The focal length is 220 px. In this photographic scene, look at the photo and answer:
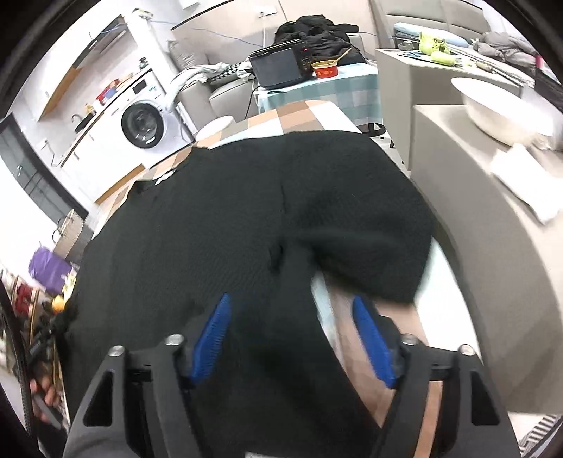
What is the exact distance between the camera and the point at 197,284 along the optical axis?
0.216 m

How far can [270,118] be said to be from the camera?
42.9 cm

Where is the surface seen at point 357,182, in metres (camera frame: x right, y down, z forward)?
(0.073, -0.065, 0.219)

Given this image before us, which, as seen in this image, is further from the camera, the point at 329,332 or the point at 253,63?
the point at 253,63

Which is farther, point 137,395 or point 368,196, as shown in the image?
point 368,196

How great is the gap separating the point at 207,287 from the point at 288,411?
144 millimetres

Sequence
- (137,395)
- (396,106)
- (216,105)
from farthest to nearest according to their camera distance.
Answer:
1. (216,105)
2. (396,106)
3. (137,395)

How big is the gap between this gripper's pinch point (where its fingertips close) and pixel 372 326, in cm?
5.6

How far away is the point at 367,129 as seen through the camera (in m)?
1.014

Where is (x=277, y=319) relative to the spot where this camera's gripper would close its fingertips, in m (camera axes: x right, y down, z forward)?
(-0.011, 0.026, 0.039)

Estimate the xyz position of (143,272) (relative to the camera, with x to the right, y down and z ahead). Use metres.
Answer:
(-0.216, 0.044, 0.262)

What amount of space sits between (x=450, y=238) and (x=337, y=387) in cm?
22.5

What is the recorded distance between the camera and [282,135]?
0.324m

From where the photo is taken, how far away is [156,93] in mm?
1300

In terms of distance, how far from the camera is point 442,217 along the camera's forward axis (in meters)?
0.234

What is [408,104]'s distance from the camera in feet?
1.630

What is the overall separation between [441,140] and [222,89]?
173.9 cm

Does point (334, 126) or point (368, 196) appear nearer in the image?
point (368, 196)

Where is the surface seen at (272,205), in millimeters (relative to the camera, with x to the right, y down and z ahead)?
(-19, -42, 239)

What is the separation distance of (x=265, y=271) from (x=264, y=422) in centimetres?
13.4

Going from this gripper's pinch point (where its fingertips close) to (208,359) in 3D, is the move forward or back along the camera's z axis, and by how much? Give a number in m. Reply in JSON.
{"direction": "back", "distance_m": 0.052}

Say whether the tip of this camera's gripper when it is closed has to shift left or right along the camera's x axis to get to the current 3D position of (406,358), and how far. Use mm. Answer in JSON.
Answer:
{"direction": "right", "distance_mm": 44}

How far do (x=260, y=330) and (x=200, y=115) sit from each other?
1807 mm

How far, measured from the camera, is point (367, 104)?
0.877 metres

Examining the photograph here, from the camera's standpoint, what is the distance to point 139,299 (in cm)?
23.6

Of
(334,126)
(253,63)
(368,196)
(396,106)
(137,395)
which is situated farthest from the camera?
(253,63)

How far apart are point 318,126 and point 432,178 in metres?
0.218
